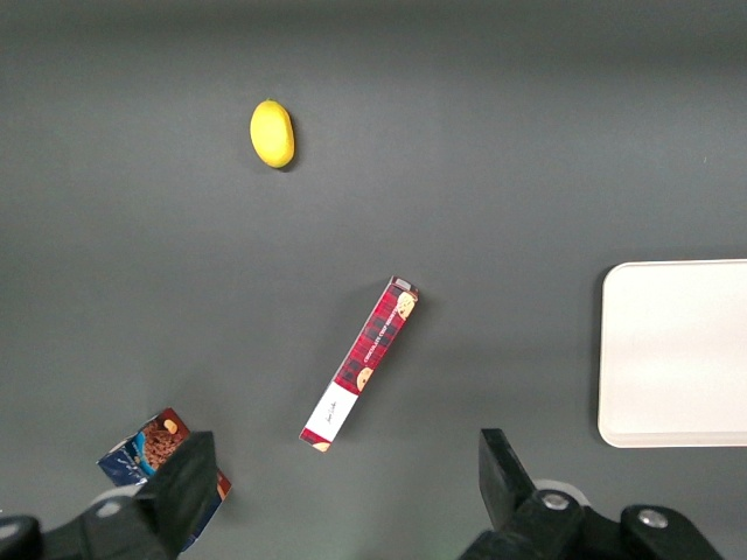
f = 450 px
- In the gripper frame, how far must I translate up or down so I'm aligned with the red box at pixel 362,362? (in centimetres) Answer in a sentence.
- The gripper should go 11 cm down.
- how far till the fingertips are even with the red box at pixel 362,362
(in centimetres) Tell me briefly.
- About 39 cm along the axis.
